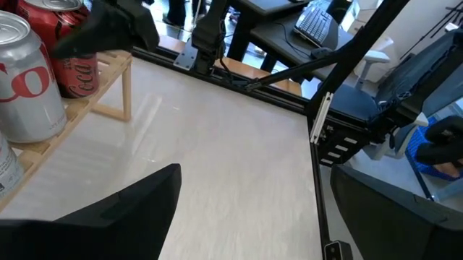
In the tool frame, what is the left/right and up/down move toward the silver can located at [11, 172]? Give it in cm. It's 21.4 centimeters to the left and 5.2 centimeters down.
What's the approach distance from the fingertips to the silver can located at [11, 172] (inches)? 3.6 inches in the pointing direction.
